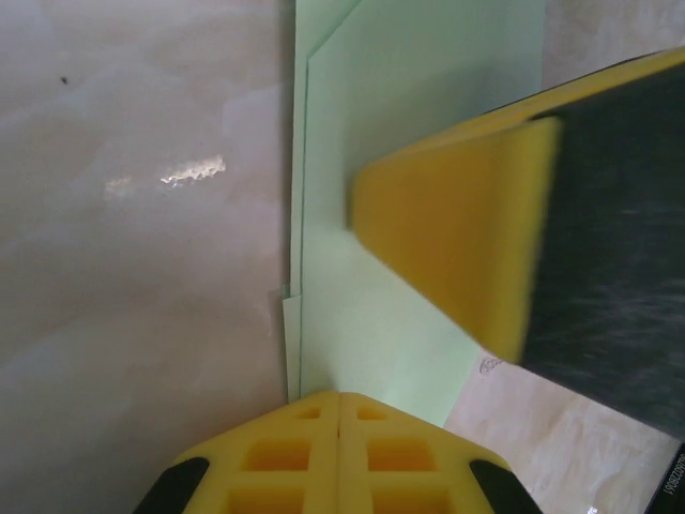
What's the straight distance from point (596, 35) over to the paper at (375, 321)? Say it as you would aloud.
Answer: Fourteen centimetres.
How far is point (277, 40) from where the picture was taken? Say it as you would aloud.
Answer: Seven centimetres.
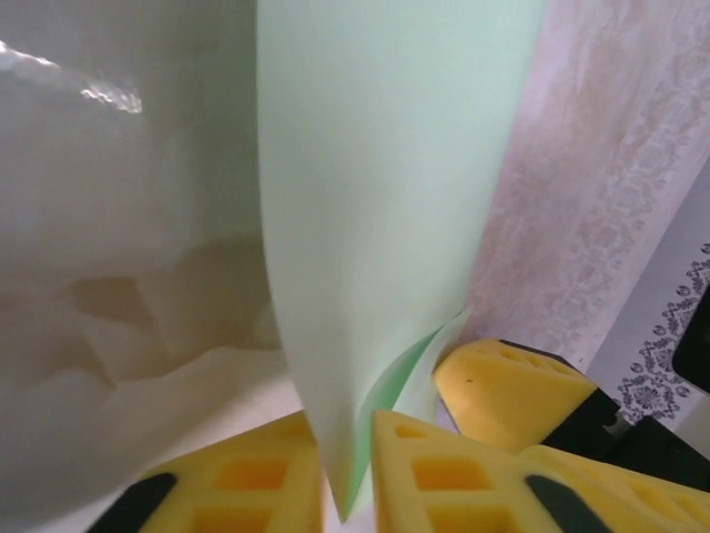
What's the straight distance from point (559, 294) over to the paper at (377, 168)? Say it as you would aloud.
Answer: Twenty-one centimetres.
How far is the paper at (377, 168) from where the picture was taken? Say it as you would aloud.
Answer: Nine centimetres.
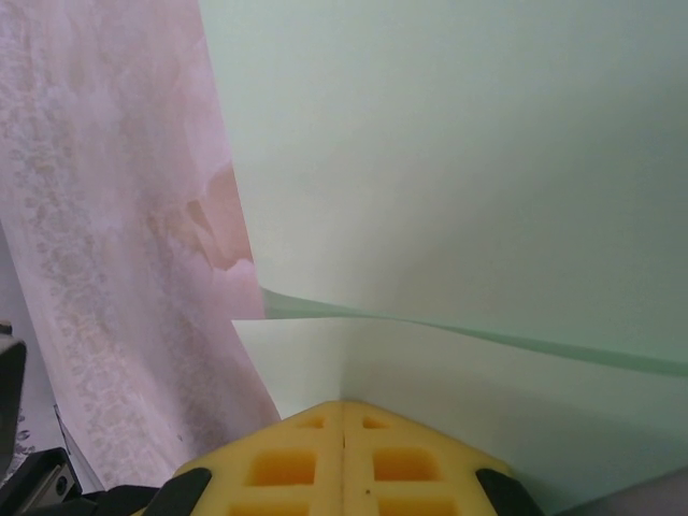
What's the straight distance from the sheet at (452, 161) over to point (101, 166)? Say it as you would aloud.
Answer: Sixteen centimetres.
How far is the sheet at (452, 161) from where the picture was taken? Say it as you would aloud.
Answer: Six centimetres.
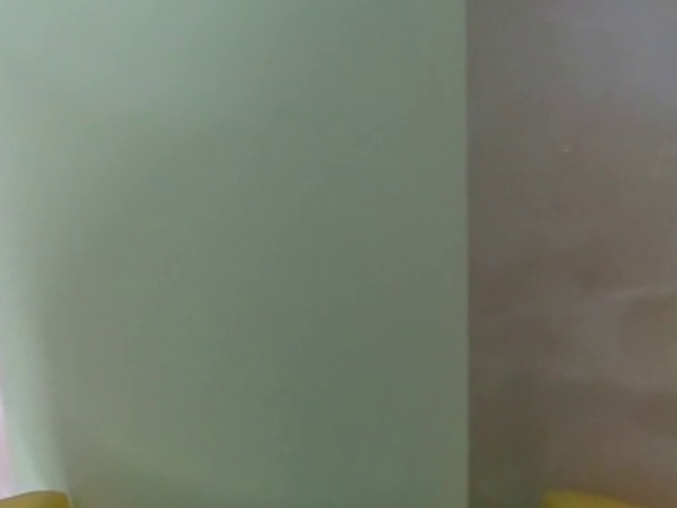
What's the straight distance from the sheet at (212, 218) over to point (320, 428)? Say it as you would aloud.
Answer: Three centimetres.
How far is the sheet at (212, 218) from where the picture was taken? Say it as you would aloud.
Answer: Eight centimetres.
